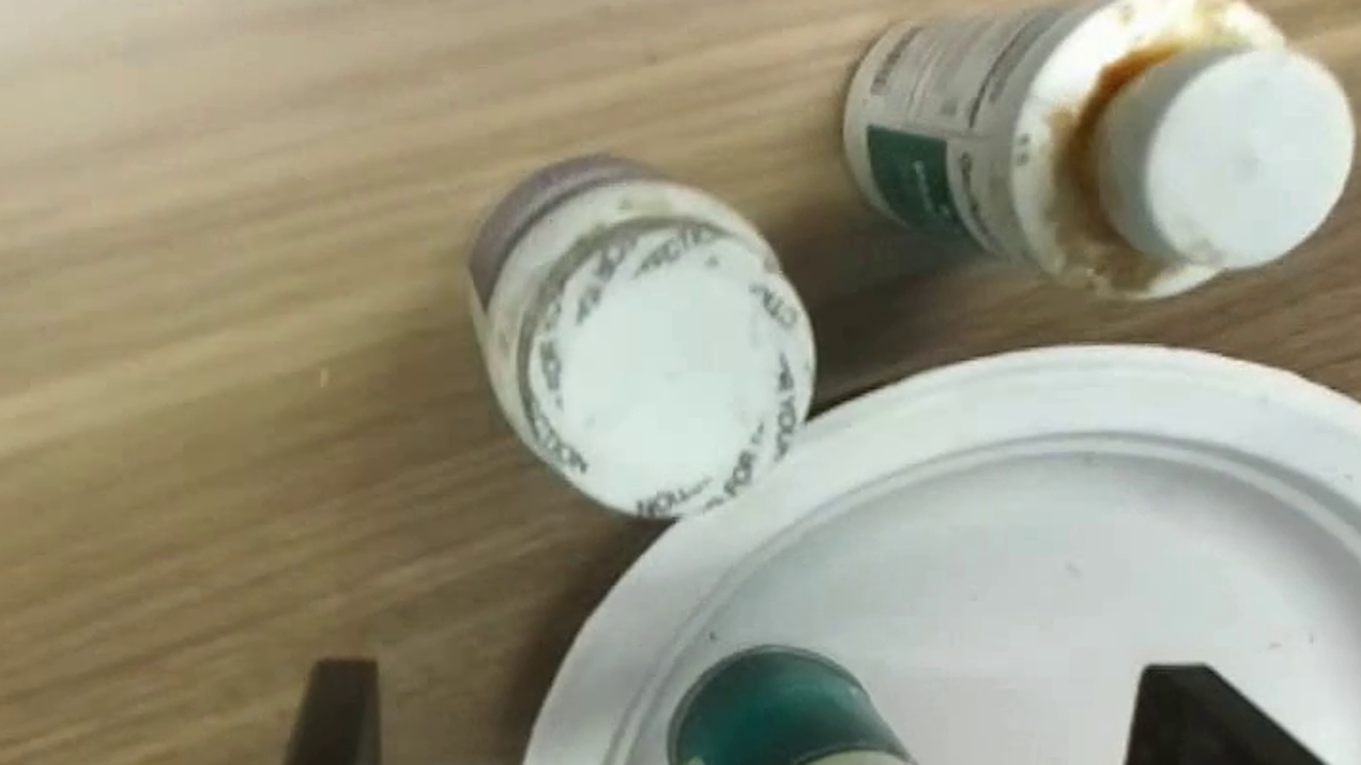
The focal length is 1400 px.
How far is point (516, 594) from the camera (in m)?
0.29
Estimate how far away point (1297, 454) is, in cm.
26.5
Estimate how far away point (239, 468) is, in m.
0.28
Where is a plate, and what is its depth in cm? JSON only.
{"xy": [1062, 516], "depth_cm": 28.6}
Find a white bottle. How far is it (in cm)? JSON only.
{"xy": [1111, 134], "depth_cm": 18.0}
